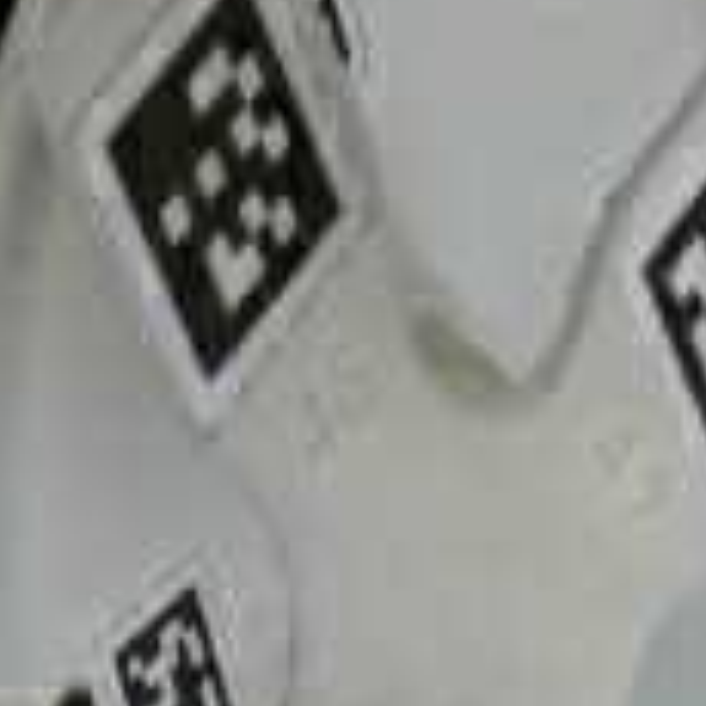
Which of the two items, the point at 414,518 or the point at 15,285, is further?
the point at 15,285

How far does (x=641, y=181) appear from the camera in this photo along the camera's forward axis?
11.6 centimetres

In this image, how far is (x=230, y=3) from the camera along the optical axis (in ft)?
0.373

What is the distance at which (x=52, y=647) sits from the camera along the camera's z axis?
0.230 metres

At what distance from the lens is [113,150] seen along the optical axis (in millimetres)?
115

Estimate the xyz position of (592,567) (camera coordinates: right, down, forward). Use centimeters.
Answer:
(2.9, 1.5, 11.5)

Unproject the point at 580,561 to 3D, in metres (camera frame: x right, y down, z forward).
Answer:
(0.027, 0.014, 0.115)

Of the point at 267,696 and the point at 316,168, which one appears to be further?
the point at 267,696

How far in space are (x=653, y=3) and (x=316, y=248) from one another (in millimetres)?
136

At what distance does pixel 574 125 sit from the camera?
0.223 meters

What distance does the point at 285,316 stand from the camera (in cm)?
11.5

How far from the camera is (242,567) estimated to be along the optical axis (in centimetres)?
22.9

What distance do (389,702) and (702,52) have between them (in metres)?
0.145

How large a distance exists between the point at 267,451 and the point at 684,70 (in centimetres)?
14.4

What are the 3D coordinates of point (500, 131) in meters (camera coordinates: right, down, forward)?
(0.034, -0.029, 0.224)

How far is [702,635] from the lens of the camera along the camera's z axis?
0.220 m

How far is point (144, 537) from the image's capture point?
9.02 inches

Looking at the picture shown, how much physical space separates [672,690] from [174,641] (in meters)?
0.116

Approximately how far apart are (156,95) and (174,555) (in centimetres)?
12.4

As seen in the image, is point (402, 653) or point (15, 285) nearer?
point (402, 653)

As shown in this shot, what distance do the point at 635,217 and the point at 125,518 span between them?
0.146 meters
